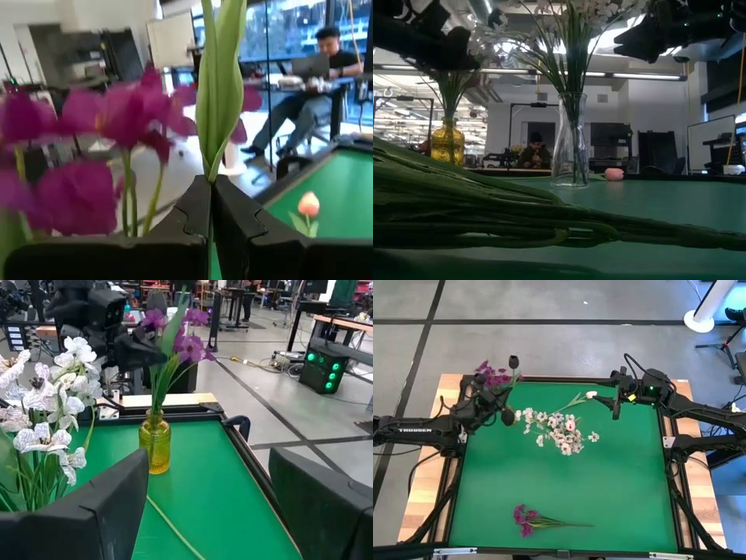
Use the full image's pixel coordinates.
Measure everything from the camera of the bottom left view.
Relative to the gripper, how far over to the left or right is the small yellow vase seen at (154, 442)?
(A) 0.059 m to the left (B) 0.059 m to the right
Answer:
A
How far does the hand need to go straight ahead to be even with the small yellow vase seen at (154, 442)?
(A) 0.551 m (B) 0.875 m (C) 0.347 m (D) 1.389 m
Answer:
C
